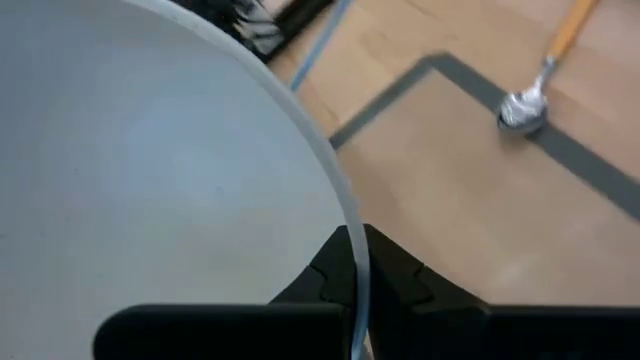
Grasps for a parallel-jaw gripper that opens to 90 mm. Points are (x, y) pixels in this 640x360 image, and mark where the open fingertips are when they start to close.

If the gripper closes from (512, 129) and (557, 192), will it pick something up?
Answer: No

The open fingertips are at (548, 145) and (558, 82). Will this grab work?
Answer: No

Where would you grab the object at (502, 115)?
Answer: [[508, 90], [534, 139]]

